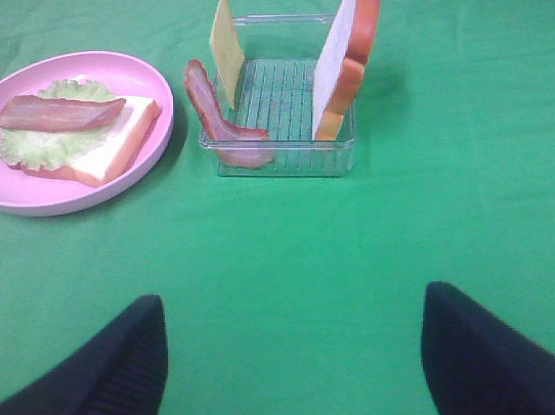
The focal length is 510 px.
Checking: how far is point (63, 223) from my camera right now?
Roughly 44.8 centimeters.
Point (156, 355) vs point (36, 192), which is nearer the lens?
Point (156, 355).
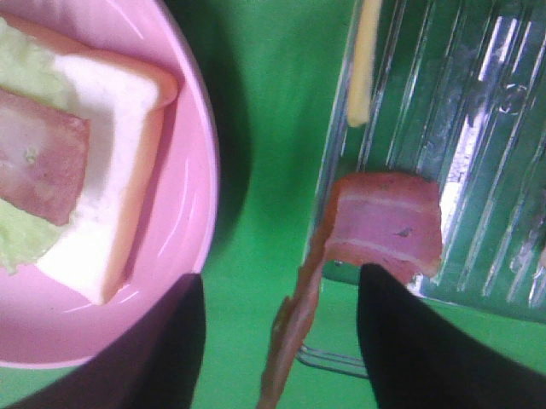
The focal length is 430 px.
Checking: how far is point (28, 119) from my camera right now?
Roughly 16.6 centimeters.
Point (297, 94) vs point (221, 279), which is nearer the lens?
Point (297, 94).
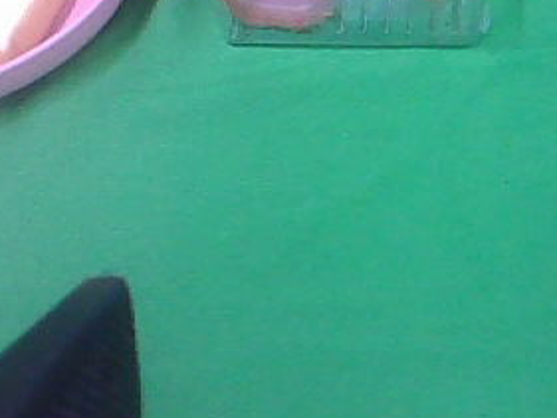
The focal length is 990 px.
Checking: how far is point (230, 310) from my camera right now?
Roughly 39.3 centimeters.
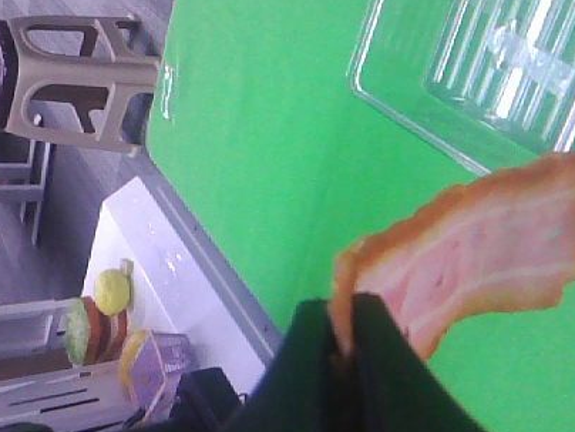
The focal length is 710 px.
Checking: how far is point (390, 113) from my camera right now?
Roughly 39.7 centimeters.
